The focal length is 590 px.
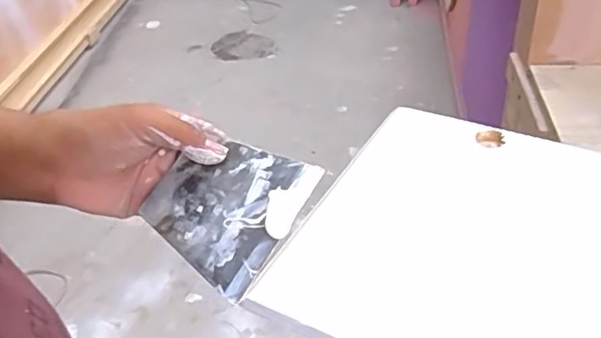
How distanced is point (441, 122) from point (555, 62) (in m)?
0.22

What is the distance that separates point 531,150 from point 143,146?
0.40 m

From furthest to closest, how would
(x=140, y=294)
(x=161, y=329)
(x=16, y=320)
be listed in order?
(x=140, y=294) → (x=161, y=329) → (x=16, y=320)

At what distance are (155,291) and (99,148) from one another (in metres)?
1.57

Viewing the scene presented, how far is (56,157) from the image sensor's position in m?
0.39

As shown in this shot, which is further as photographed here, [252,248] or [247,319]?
[247,319]

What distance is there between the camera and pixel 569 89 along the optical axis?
70.1 cm

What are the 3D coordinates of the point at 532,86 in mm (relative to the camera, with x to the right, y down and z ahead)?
(286, -102, 725)

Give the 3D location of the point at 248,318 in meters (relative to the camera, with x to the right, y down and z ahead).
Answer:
(-0.152, 0.436, 1.716)

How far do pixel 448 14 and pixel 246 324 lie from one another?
1.72 metres

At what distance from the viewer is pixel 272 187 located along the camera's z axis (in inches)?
16.28

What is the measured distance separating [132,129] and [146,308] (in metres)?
1.54

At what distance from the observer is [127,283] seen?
75.44 inches

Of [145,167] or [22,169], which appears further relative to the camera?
[145,167]

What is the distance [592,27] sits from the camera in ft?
2.37

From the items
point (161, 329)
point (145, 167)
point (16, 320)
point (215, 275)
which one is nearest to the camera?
point (16, 320)

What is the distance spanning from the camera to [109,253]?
2.02 metres

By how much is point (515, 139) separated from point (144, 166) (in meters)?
0.38

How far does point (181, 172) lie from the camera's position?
427 millimetres

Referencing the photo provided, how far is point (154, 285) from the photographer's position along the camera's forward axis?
1907mm

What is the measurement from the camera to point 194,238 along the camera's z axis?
15.78 inches

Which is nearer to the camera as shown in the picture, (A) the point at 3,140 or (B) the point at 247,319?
(A) the point at 3,140

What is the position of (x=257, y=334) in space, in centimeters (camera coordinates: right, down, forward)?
(-12.1, 46.9, 166.7)
